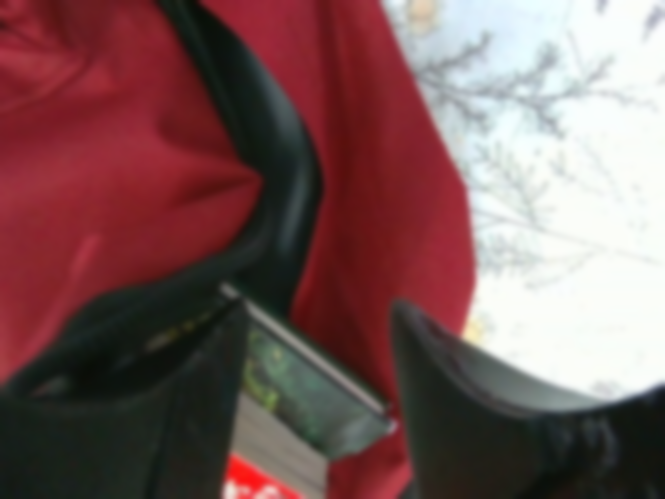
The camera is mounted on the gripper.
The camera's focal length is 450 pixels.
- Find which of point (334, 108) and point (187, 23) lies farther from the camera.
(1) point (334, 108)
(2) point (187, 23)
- 1
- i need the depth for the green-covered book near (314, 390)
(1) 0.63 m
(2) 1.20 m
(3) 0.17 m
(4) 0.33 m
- 3
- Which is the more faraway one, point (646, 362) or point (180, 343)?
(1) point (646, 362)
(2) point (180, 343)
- 1
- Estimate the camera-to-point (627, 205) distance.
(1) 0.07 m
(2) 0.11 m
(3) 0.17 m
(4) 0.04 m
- 3
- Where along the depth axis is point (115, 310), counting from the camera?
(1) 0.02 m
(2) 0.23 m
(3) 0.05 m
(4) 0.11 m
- 4
